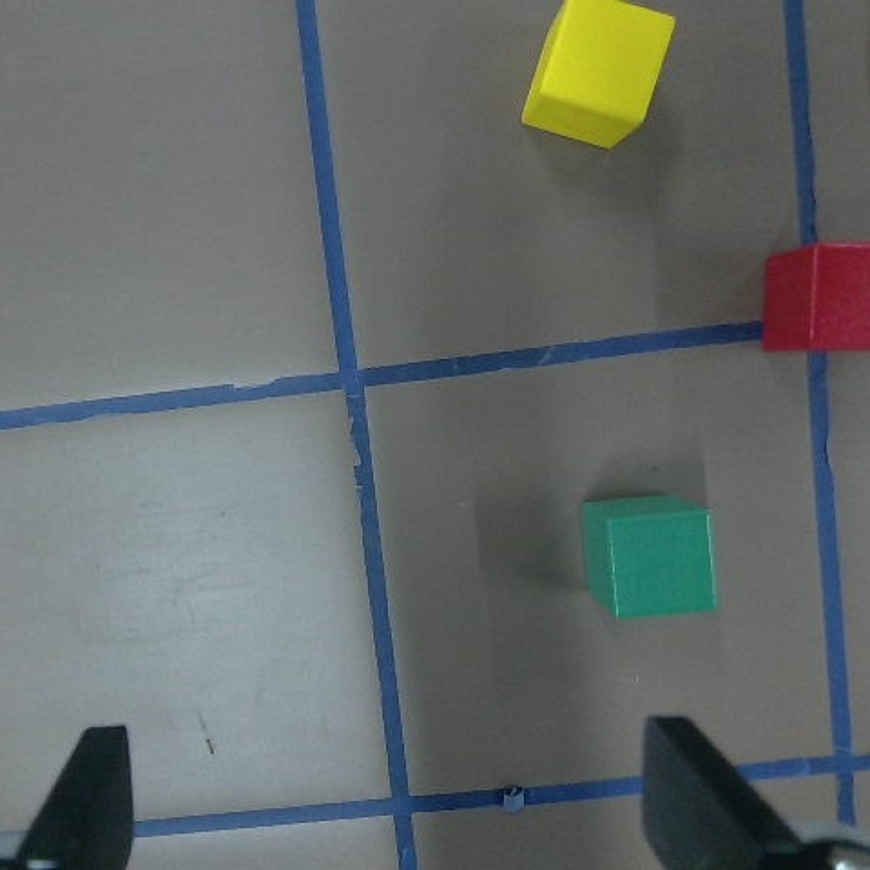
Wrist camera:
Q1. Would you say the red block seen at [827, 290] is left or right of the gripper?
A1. right

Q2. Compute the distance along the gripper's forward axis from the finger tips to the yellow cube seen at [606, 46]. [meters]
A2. around 0.248 m

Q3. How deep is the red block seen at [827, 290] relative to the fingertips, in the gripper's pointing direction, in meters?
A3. around 0.242 m

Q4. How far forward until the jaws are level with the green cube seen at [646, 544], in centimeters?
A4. around 24.2 cm

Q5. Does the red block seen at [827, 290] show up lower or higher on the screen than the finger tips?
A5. higher

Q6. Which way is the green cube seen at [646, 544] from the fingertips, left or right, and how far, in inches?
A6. 5.7 in right

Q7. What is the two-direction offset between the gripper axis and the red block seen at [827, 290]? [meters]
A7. 0.223 m right and 0.099 m up

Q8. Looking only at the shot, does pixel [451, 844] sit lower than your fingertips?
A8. yes

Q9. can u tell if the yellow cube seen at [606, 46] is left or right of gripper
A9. right

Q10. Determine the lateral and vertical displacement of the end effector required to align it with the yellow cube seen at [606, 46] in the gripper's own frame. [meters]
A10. 0.118 m right and 0.209 m up

